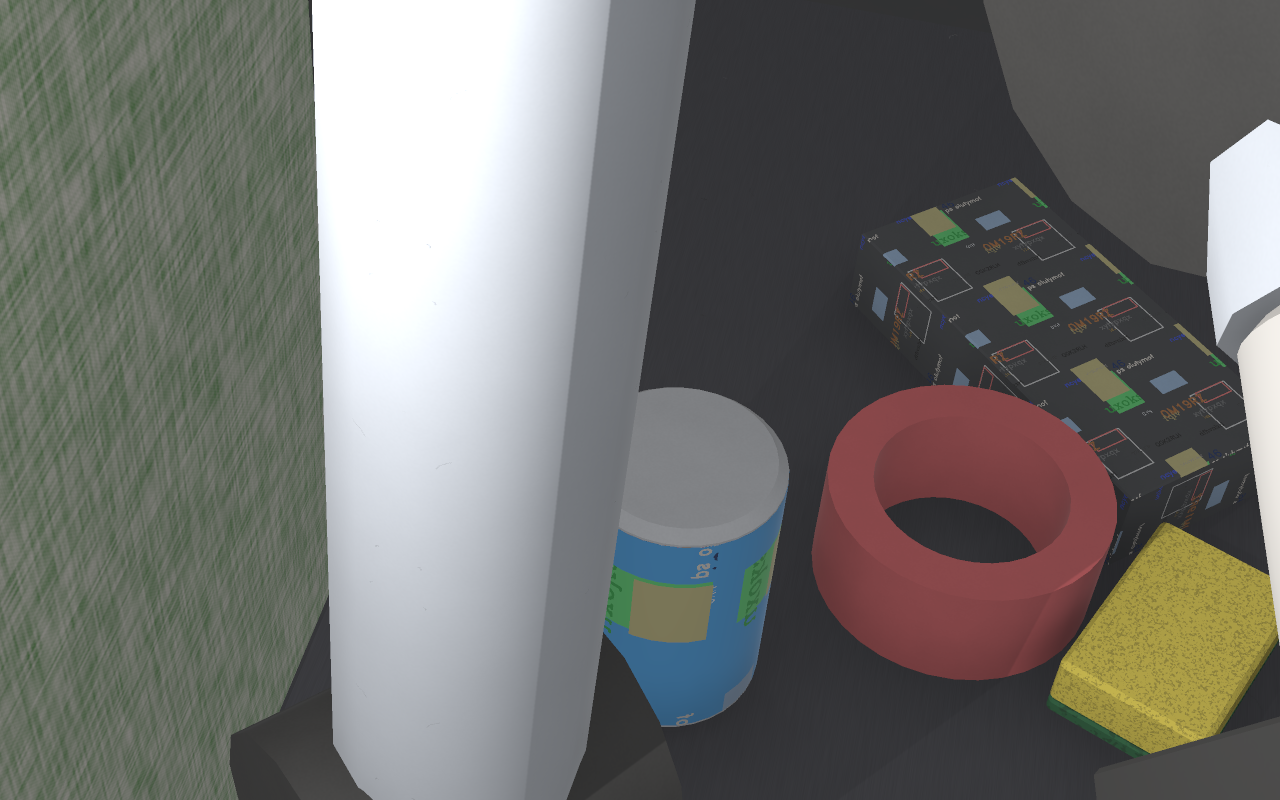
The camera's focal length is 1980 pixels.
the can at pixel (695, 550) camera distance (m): 0.655
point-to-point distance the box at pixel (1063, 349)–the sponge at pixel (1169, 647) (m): 0.148
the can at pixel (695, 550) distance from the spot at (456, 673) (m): 0.193
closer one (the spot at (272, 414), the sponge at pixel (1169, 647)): sponge at pixel (1169, 647)
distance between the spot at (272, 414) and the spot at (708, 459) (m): 0.630
